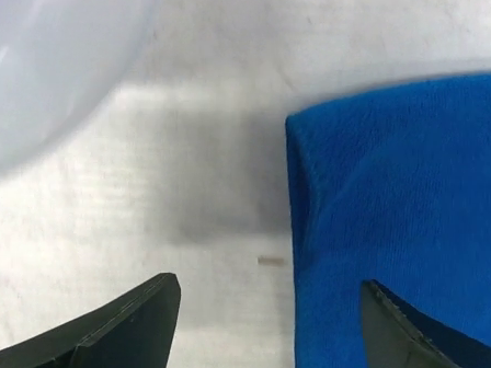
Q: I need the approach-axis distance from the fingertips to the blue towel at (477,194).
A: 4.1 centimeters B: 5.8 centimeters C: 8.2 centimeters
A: A
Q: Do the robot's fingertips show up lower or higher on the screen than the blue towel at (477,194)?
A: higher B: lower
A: B
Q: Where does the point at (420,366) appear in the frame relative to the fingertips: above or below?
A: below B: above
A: A
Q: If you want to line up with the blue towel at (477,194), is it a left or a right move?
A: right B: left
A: A
